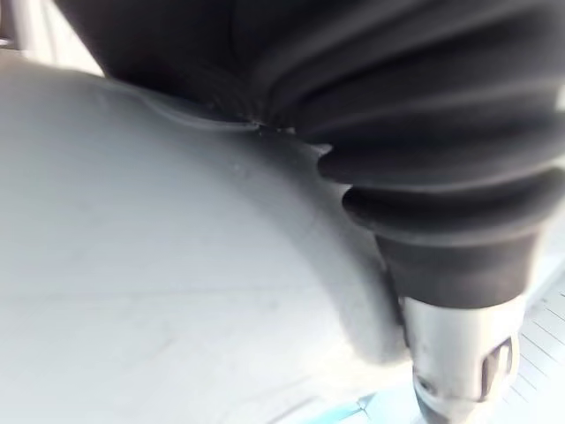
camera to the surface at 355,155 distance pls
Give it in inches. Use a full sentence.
The estimated depth of the surface at 355,155 from the camera is 2.6 in.
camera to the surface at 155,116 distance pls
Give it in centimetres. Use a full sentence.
Measured from the camera, the surface at 155,116 is 6.6 cm away.
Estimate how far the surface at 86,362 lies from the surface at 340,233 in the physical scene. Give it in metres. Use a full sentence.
The surface at 340,233 and the surface at 86,362 sit about 0.071 m from each other.
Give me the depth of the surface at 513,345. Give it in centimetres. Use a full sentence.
From the lens, the surface at 513,345 is about 7.3 cm away.
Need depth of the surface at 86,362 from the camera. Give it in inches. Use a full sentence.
From where the picture was taken, the surface at 86,362 is about 2.5 in away.
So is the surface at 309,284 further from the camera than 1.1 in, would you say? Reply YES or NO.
YES
